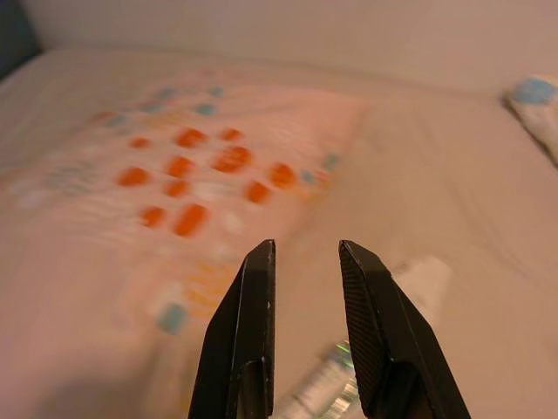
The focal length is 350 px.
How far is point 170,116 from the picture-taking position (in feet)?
1.37

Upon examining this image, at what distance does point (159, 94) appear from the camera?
1.640 feet

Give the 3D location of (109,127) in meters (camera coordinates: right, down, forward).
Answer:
(-0.200, -0.099, 0.413)

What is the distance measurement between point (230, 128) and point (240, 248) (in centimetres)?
15.1

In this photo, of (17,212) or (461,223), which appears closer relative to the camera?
(17,212)

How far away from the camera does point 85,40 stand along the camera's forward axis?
34.09 inches

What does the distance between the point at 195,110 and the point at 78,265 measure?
0.23 m

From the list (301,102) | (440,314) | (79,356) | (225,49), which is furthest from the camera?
(225,49)

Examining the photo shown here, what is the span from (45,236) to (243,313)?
293 mm

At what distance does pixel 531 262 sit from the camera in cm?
47.2

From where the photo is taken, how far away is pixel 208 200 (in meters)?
0.34

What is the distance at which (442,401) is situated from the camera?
2.42 inches

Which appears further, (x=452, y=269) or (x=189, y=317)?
(x=452, y=269)

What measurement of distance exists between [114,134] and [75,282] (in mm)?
189

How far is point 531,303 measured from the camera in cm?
42.5

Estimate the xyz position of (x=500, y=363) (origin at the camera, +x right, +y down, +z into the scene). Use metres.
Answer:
(0.242, 0.165, 0.367)

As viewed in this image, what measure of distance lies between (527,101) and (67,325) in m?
0.97

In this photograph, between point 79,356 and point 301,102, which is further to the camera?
point 301,102

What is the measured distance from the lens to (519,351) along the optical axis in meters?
0.38

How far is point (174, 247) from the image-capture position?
0.997ft

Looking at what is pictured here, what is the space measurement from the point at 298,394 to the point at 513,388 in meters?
0.22

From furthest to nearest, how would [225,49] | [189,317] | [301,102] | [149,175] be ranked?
[225,49]
[301,102]
[149,175]
[189,317]

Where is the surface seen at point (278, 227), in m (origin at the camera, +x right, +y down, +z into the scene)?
(0.002, 0.019, 0.361)
